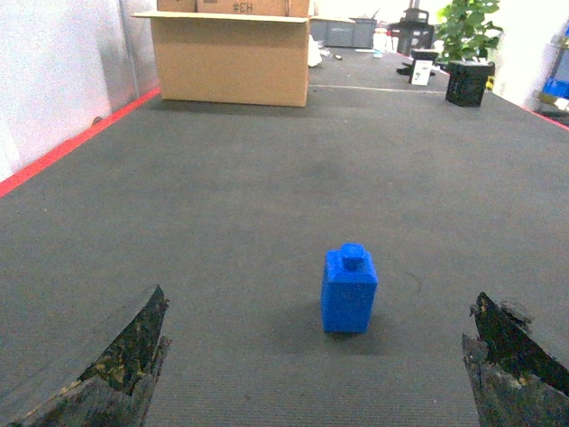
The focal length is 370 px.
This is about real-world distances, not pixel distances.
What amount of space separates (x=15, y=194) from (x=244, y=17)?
68.3cm

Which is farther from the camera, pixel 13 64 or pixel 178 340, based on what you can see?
pixel 13 64

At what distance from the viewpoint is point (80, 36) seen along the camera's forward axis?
34.94 inches

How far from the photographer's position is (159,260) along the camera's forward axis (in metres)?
0.463

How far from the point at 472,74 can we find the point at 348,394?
1.222 m

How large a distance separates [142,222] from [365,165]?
449mm

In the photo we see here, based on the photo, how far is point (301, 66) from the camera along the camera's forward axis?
108.3cm

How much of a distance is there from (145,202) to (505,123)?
105.3 centimetres

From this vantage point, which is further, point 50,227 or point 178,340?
point 50,227

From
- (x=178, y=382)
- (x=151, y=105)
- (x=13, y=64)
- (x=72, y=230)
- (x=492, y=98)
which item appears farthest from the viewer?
(x=492, y=98)

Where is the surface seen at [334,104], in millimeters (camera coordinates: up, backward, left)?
(361, -1210, -164)

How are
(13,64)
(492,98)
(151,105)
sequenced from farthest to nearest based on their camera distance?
(492,98) → (151,105) → (13,64)

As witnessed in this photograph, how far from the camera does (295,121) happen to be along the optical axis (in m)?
1.019

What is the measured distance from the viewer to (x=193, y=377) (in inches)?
12.66

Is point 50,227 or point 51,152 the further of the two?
point 51,152

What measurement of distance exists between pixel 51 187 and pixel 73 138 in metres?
0.280

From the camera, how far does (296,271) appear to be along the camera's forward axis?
44.9 centimetres

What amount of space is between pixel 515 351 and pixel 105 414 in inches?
3.43

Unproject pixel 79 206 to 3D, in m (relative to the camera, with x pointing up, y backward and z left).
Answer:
(0.011, -0.578, 0.321)

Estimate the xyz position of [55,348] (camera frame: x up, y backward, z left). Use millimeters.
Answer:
(-126, -342, 214)

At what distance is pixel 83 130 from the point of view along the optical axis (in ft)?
2.976

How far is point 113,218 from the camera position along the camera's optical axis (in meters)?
0.549

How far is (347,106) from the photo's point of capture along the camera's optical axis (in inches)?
46.39
